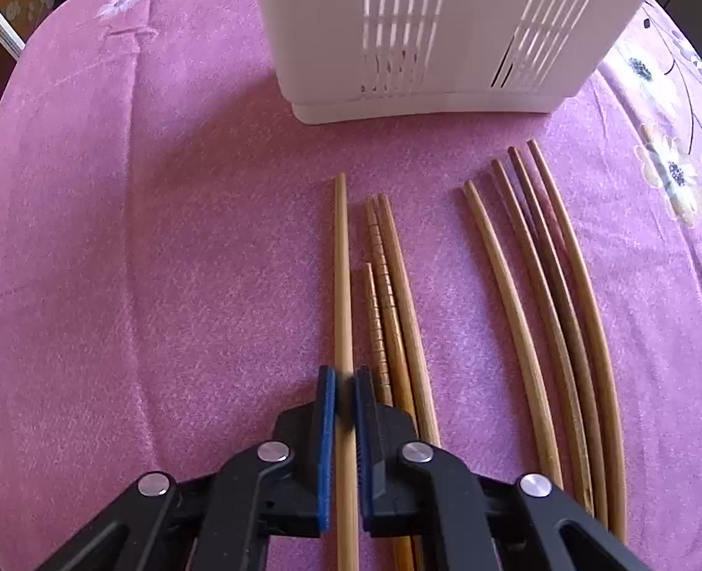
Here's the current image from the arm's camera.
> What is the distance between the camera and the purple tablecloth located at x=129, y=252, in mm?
Approximately 141 millimetres
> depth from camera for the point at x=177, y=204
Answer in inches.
Approximately 5.7 inches
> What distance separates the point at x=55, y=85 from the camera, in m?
Approximately 0.167 metres
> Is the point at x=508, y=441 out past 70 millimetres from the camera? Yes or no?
Yes
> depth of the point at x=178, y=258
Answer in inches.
Approximately 5.5 inches
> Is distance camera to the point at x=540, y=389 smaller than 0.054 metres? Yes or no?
No
